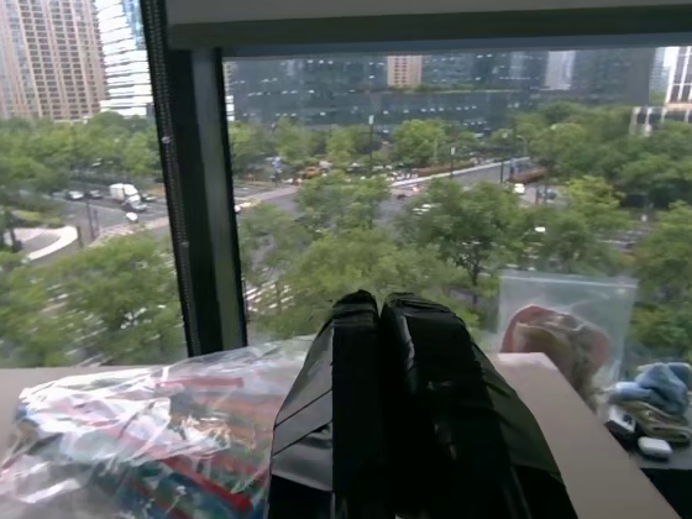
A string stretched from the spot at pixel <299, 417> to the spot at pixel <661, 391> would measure 44 inches.
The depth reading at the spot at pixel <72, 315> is 39 inches.
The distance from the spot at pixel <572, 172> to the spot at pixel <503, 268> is 9 inches.
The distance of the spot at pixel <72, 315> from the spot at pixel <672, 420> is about 46 inches.
